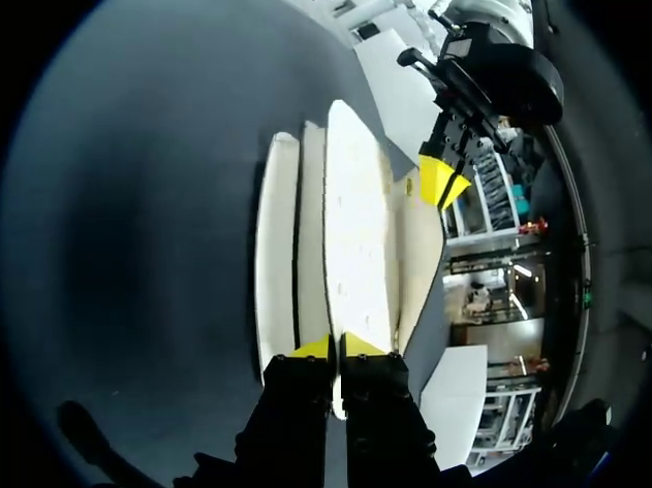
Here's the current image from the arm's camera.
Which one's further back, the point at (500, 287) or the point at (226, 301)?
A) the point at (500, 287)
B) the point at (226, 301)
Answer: A)
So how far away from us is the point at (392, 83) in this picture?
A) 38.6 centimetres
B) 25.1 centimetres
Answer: A)
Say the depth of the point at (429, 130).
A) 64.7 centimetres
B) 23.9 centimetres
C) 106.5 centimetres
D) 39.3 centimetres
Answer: D)
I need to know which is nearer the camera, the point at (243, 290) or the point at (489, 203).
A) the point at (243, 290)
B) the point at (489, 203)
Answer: A)
